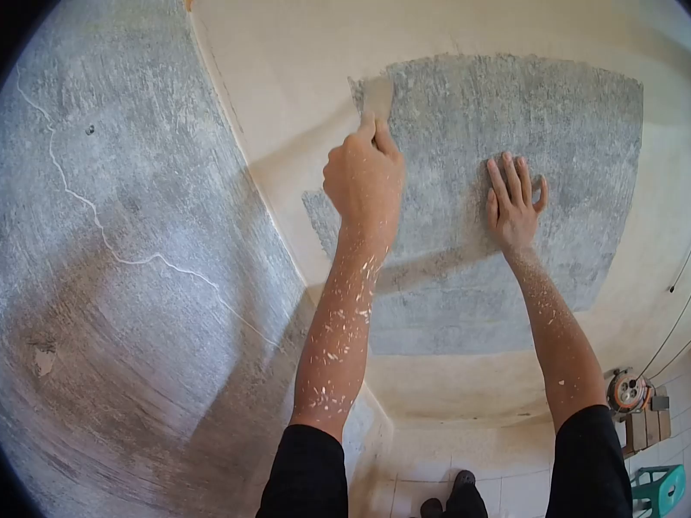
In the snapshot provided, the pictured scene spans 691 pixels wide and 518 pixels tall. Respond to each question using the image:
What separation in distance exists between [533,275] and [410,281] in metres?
0.27

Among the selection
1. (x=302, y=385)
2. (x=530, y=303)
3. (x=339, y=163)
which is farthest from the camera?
(x=530, y=303)

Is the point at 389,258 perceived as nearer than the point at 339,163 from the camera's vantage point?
No

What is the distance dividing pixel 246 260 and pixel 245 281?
0.04m

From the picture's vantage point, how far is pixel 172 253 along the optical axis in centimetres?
30.9

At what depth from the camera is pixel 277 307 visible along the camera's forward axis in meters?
0.53

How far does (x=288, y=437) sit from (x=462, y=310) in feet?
1.53

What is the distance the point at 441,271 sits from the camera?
19.87 inches

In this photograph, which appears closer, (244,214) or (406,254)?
(244,214)

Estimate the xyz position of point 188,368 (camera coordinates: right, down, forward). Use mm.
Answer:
(-233, 155, 315)

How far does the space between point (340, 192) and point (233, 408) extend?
0.39 m

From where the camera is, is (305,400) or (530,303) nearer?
(305,400)

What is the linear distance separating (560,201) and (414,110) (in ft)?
0.95

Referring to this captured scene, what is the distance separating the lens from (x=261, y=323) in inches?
18.90

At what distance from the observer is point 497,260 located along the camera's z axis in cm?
44.9

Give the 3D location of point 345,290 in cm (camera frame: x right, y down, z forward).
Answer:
(0.0, 3.0, 25.6)

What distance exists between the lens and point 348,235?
0.26 meters

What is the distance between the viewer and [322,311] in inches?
10.77

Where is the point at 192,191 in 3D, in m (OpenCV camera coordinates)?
(-0.229, -0.100, 0.340)

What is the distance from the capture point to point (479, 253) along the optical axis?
1.486 ft

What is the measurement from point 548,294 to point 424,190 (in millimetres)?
253

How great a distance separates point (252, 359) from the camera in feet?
1.45

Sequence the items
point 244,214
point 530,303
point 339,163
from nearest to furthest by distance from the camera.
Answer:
point 339,163 → point 530,303 → point 244,214
